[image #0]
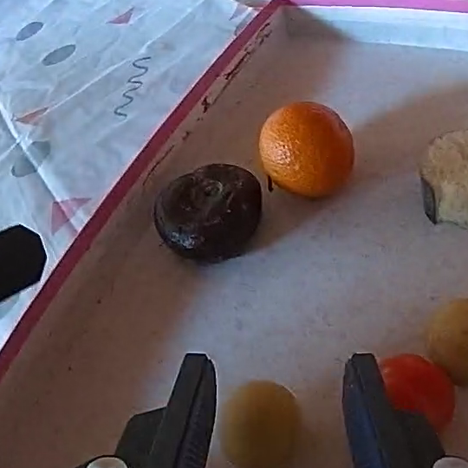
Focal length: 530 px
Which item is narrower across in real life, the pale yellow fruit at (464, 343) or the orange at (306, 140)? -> The pale yellow fruit
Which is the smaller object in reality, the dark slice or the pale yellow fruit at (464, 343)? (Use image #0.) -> The pale yellow fruit
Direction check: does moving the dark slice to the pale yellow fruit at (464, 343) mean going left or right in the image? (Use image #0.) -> Right
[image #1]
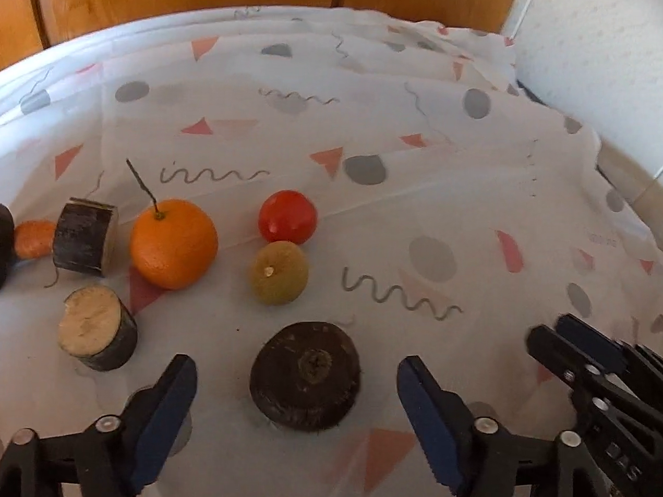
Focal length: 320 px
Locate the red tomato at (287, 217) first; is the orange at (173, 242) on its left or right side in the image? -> Left
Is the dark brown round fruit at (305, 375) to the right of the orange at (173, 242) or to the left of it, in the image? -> Right
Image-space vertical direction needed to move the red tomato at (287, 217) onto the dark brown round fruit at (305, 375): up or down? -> Down
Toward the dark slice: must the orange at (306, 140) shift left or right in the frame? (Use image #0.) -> Left
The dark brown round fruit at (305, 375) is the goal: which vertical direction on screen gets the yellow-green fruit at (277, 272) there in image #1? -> Down
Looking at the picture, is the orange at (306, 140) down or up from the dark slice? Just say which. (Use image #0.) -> Up
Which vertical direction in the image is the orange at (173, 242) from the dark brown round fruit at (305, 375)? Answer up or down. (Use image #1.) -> Up
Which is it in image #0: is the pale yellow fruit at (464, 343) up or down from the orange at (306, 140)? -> Down
